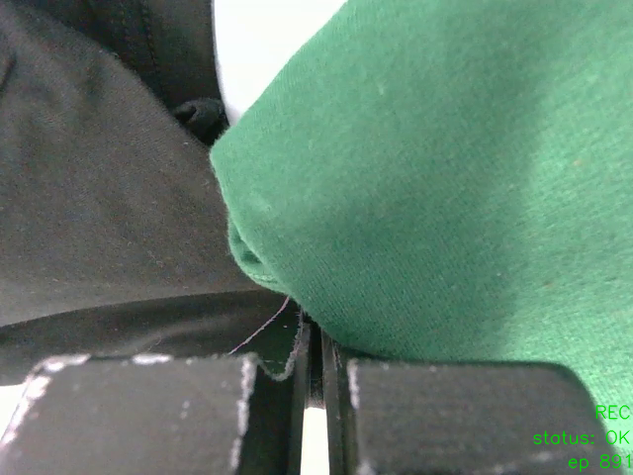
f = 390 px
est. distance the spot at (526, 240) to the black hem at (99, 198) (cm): 12.7
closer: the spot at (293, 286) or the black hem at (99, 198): spot at (293, 286)
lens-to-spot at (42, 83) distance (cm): 11.8
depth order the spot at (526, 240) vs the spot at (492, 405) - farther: spot at (526, 240)
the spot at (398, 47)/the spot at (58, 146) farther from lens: spot at (58, 146)
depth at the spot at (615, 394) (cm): 7.0
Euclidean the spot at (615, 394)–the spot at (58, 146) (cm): 16.1
